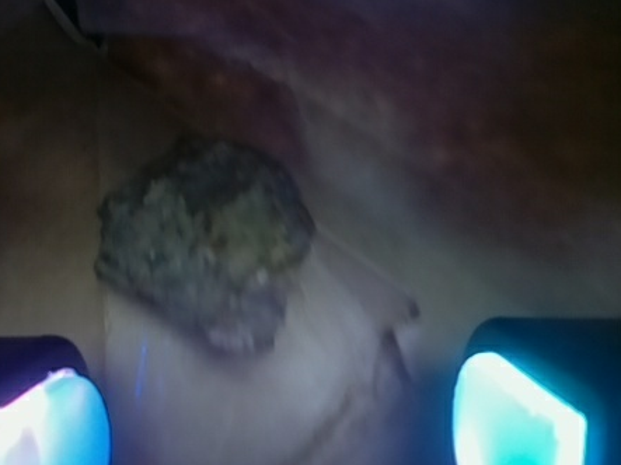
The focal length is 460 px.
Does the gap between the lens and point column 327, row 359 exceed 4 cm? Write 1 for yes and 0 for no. 1
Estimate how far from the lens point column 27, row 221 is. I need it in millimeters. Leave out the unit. 86
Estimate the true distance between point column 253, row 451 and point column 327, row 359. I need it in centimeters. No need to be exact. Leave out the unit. 2
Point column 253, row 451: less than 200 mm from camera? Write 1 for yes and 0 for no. 1
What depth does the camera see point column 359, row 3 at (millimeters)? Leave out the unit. 71
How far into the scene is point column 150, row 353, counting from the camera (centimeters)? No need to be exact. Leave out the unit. 8
